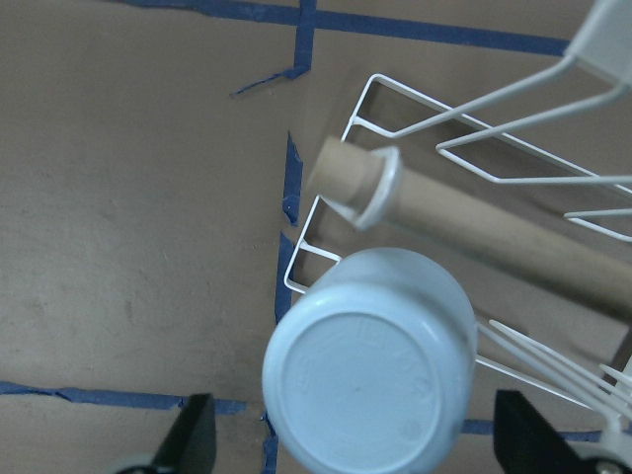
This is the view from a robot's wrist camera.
Query: Estimate how far from the lens the surface at (x=305, y=355) is. Measure in metres. Answer in a sentence.
Result: I'd estimate 0.126 metres.
Query: The surface at (x=78, y=229) — depth? Measure in metres. Tell me briefly.
Result: Roughly 0.270 metres from the viewpoint.
Query: Work out how much farther the surface at (x=524, y=56) lies from the camera than the surface at (x=431, y=308) does. Measure in metres. Tell me briefly.
Result: About 0.138 metres.
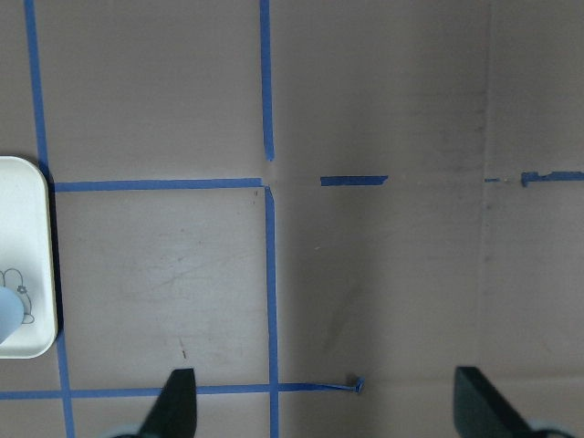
Query: Estimate how far from the lens the surface at (x=152, y=174) is. Measure in metres. Answer in a sentence.
Result: I'd estimate 0.455 metres.
Query: The surface at (x=464, y=123) — depth? Measure in metres. Tell me briefly.
Result: Roughly 0.457 metres from the viewpoint.
